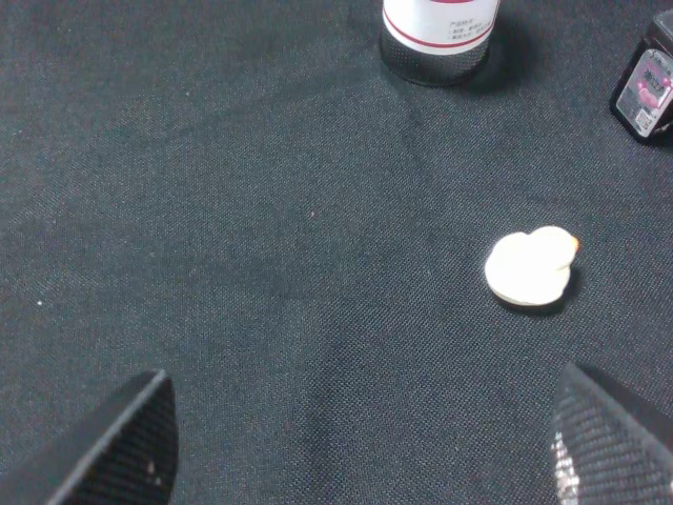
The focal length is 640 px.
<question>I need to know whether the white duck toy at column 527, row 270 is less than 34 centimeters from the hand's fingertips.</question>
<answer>yep</answer>
